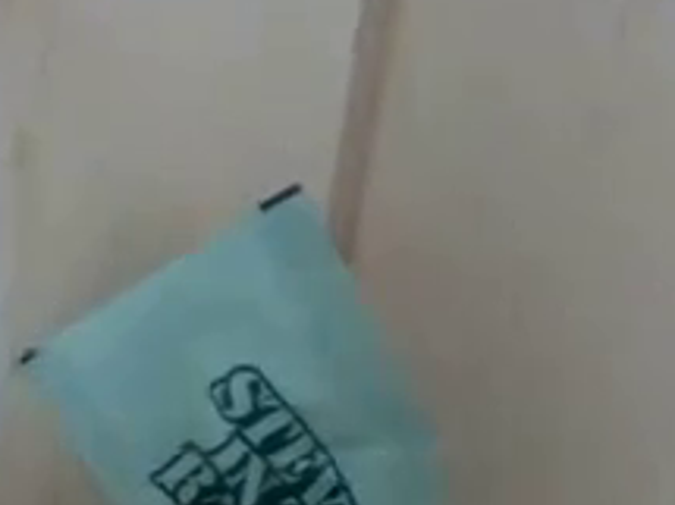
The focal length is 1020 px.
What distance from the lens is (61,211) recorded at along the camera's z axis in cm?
10.0

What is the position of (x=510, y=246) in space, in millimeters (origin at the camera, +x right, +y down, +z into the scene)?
(18, 0, 109)

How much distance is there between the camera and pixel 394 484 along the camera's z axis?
9.5 cm

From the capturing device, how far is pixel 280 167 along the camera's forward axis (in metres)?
0.105

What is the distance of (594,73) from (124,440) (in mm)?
61

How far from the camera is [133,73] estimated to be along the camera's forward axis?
0.335 ft

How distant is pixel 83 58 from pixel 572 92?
0.050 m

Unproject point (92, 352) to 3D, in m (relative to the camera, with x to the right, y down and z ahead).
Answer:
(-0.024, 0.010, 0.097)

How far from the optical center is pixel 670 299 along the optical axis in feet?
0.368

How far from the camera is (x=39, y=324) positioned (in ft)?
0.326

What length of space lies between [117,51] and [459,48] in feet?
0.114

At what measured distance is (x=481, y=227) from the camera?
0.109 metres

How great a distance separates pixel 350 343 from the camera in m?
0.096

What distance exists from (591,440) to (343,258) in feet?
0.108

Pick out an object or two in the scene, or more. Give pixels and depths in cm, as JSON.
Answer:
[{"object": "small mint-green packet", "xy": [259, 446], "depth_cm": 9.3}]
